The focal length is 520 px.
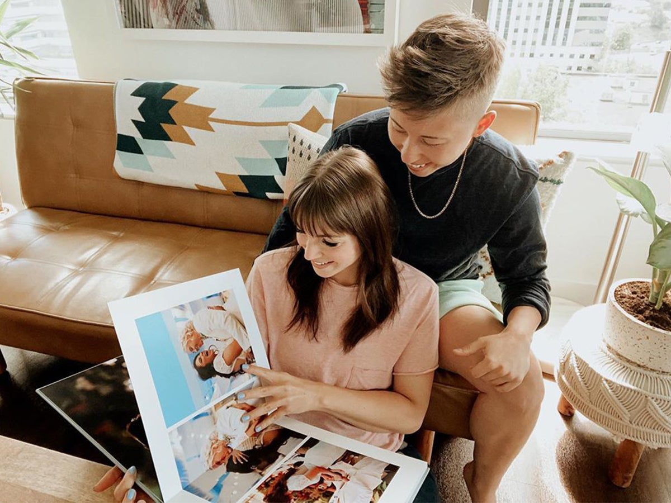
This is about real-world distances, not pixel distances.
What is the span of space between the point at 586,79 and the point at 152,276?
167cm

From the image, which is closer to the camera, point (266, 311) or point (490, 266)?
point (266, 311)

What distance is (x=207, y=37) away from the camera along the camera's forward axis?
1983 mm

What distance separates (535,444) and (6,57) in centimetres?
280

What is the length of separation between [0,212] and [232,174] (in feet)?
3.95

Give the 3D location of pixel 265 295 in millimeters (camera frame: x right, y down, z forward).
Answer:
(-137, 87, 1013)

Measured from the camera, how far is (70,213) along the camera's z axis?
1945 millimetres

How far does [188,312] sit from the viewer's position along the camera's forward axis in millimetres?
823

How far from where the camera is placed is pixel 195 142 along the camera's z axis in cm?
172

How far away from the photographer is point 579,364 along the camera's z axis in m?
1.33

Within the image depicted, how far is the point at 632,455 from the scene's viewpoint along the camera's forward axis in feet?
4.38

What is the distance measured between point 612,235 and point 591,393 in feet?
2.72

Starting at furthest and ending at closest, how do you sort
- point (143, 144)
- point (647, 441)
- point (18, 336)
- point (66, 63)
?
point (66, 63) > point (143, 144) > point (18, 336) > point (647, 441)

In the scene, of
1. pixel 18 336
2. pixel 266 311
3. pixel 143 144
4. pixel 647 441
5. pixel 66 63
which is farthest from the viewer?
pixel 66 63

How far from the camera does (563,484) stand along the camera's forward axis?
4.54ft

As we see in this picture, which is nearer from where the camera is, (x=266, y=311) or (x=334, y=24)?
(x=266, y=311)

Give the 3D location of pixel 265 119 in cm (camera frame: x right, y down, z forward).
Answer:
(-22, -42, 163)

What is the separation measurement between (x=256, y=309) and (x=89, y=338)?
25.0 inches

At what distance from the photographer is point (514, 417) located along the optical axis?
3.43ft

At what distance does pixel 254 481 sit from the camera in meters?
0.77

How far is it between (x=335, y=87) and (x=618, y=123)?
3.60 ft

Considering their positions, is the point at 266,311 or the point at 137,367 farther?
the point at 266,311

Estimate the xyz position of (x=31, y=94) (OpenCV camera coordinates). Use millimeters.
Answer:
(-1134, -585, 1936)
